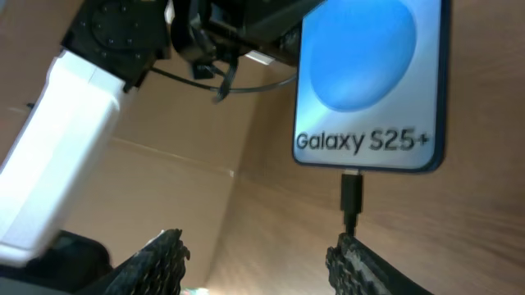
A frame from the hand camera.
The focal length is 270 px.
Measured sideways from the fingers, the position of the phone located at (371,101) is 5 centimetres right.
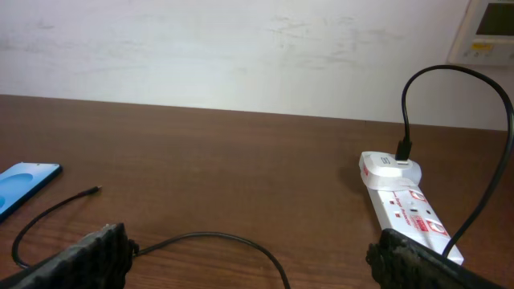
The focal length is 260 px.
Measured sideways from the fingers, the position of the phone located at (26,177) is 34 centimetres left.
